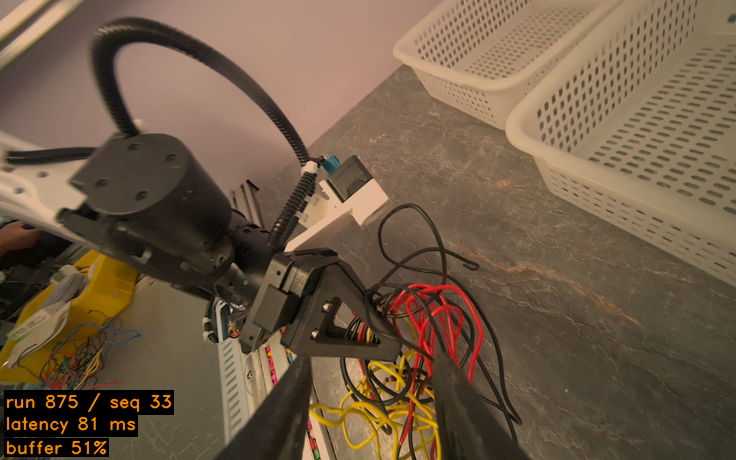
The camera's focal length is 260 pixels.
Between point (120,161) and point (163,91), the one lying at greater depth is point (163,91).
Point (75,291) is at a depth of 58.9 cm.
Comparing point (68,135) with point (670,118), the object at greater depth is point (68,135).
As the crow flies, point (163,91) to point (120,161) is 45.6 cm.
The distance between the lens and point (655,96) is 30.4 cm.
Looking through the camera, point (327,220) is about 19.8 cm away.
